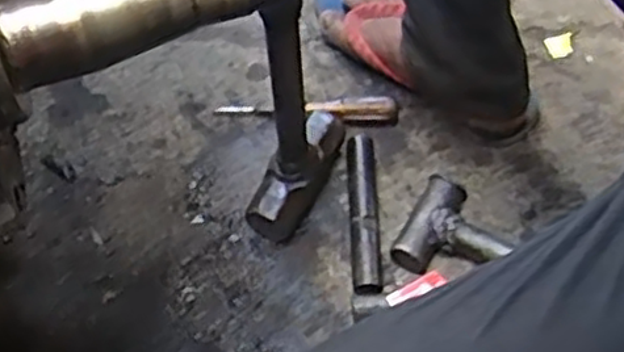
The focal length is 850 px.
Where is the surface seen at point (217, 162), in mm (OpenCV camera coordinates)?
(-95, -14, 842)

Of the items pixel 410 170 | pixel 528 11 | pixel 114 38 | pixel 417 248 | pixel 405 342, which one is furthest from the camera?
pixel 528 11

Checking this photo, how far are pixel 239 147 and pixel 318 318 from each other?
19.8 cm

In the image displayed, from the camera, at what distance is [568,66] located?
89.6 cm

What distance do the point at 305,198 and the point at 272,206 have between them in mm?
36

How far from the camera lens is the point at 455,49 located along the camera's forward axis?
0.74 meters

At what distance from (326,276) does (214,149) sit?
178 mm

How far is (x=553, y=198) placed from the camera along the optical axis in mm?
815

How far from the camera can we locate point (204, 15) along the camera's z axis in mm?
352

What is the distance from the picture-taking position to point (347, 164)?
832mm

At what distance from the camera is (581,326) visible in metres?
0.30

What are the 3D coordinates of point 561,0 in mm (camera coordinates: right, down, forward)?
(274, -193, 938)

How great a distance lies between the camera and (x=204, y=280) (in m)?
0.78

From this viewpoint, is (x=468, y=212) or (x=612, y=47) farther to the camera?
(x=612, y=47)

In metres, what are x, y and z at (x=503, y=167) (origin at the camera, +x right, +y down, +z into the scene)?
(0.186, -0.008, 0.833)

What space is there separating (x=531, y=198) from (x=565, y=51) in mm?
187

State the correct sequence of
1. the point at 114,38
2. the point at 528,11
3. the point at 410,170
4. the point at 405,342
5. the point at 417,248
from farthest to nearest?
1. the point at 528,11
2. the point at 410,170
3. the point at 417,248
4. the point at 114,38
5. the point at 405,342

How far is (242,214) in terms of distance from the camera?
81.2 centimetres

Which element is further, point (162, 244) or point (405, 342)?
point (162, 244)

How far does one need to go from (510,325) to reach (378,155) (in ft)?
1.82

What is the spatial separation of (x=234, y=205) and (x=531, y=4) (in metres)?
0.41

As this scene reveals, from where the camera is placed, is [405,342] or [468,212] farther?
[468,212]

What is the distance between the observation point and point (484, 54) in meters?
0.75
